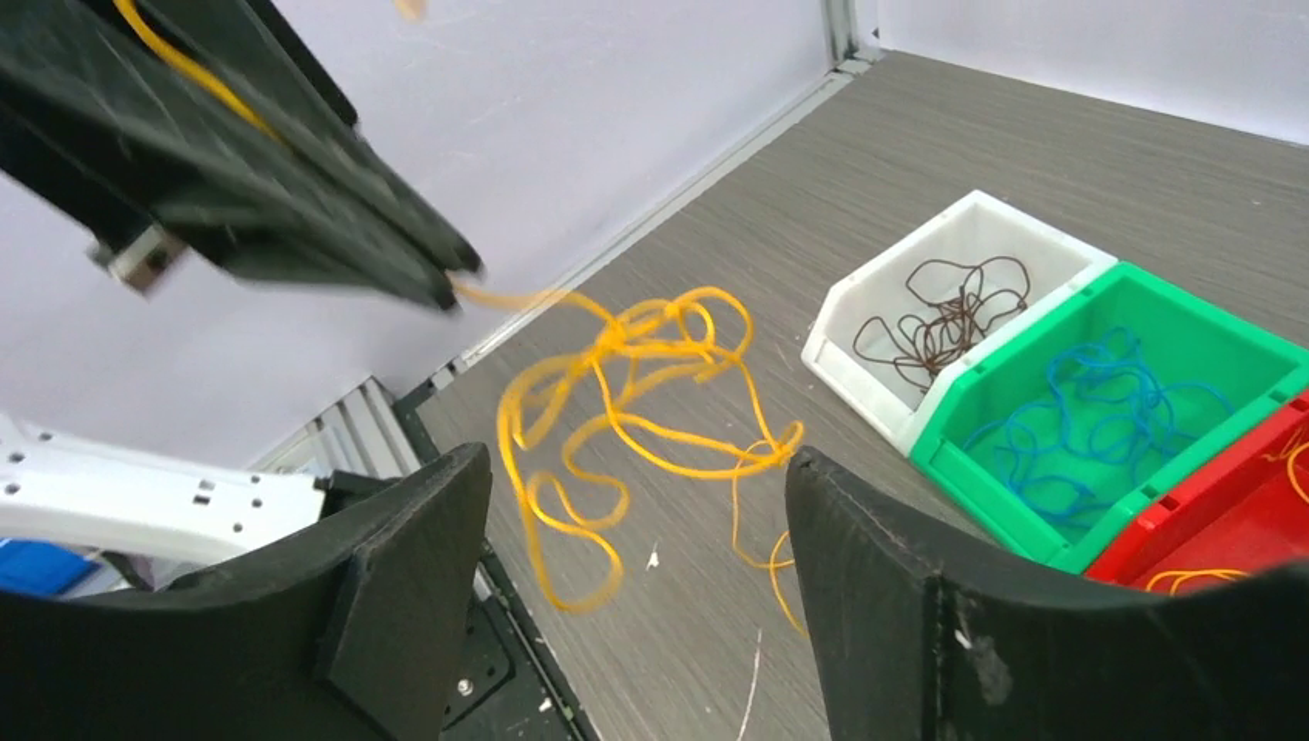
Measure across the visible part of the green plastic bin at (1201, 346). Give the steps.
Physical size ≈ 18.6 cm
Opposite edges: (971, 514), (1220, 309)
Size in the image = √((1220 - 971)² + (514 - 309)²) = 323 px
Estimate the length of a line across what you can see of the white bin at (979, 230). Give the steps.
Physical size ≈ 18.7 cm
Opposite edges: (841, 398), (1033, 219)
Size in the image = √((1033 - 841)² + (398 - 219)²) = 262 px
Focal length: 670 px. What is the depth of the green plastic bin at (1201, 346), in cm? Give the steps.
Depth = focal length × physical size / size in the image = 670 × 18.6 / 323 = 38.6 cm
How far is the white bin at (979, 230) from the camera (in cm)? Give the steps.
Depth = focal length × physical size / size in the image = 670 × 18.7 / 262 = 47.8 cm
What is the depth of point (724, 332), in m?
0.620
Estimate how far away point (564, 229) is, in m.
0.803
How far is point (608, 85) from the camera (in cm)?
73.4
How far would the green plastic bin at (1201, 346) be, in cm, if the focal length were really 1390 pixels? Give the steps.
Depth = focal length × physical size / size in the image = 1390 × 18.6 / 323 = 80.0 cm
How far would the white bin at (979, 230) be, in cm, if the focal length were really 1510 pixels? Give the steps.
Depth = focal length × physical size / size in the image = 1510 × 18.7 / 262 = 107.8 cm
